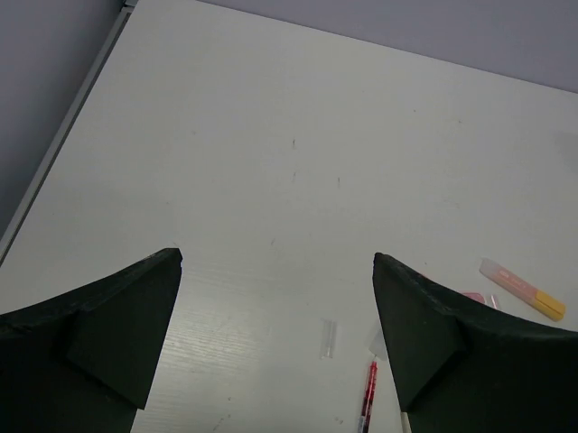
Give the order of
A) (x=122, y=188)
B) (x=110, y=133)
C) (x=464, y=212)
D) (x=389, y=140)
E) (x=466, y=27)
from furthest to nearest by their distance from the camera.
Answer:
(x=466, y=27), (x=389, y=140), (x=464, y=212), (x=110, y=133), (x=122, y=188)

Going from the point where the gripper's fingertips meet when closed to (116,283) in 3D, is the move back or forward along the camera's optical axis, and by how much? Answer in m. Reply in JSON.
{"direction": "back", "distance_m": 0.047}

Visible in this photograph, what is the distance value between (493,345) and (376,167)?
481 mm

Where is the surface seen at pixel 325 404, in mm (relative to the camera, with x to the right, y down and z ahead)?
(39, 198, 377)

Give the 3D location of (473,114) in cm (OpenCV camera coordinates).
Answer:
(31.9, -18.3, 60.8)

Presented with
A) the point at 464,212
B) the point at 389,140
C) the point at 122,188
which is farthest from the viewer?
the point at 389,140

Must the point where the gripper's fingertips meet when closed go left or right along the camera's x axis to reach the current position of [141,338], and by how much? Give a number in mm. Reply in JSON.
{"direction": "left", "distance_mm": 41}

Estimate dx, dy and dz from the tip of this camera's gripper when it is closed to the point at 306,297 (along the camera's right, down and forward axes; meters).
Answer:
(0.027, 0.075, 0.273)

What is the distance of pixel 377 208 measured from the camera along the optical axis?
49.2 cm

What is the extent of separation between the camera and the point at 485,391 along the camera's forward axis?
2.55 inches

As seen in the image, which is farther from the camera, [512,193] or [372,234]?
[512,193]

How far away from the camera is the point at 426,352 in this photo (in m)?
0.09

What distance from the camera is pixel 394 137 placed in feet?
1.82

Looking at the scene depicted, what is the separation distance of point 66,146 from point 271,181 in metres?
0.27

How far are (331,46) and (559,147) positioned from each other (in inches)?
17.05

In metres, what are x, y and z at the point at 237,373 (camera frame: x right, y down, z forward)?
(-0.055, 0.163, 0.376)

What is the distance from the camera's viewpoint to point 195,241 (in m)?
0.43

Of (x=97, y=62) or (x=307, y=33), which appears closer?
(x=97, y=62)

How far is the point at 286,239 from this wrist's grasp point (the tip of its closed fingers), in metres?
0.30

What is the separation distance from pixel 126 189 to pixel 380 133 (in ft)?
1.23

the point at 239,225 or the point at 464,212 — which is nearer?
the point at 239,225

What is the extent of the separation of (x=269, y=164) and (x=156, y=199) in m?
0.16

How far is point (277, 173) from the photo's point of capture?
0.49m

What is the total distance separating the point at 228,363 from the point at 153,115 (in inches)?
13.63

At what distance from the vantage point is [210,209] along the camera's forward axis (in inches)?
17.73

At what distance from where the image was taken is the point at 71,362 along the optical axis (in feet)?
0.25

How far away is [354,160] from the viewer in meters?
0.52
